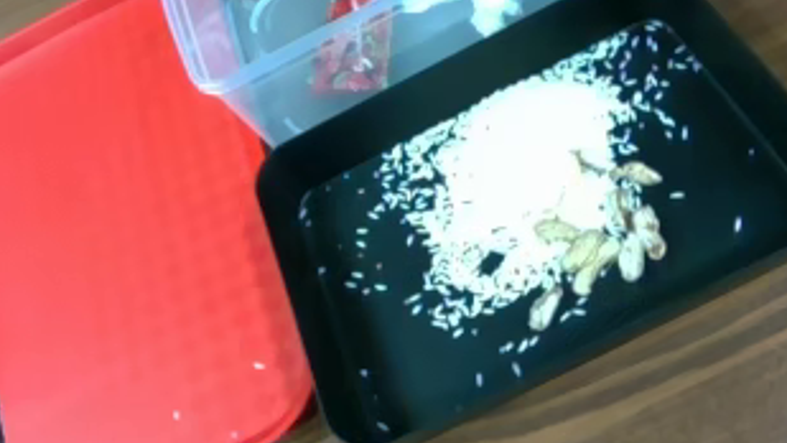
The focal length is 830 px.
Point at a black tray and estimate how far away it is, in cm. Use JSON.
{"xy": [750, 164], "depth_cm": 42.2}
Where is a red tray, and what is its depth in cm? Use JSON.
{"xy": [72, 278], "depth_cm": 52.6}
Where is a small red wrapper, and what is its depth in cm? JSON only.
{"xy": [355, 54], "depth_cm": 45.4}
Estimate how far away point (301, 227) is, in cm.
48.6
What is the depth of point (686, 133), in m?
0.442
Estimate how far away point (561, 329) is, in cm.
40.6
